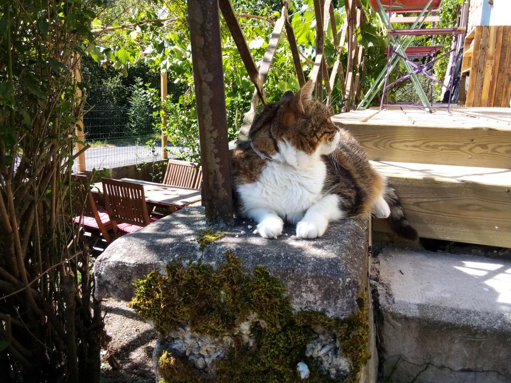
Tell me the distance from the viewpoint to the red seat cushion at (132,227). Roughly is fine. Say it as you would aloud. Four hundred fifty-one centimetres.
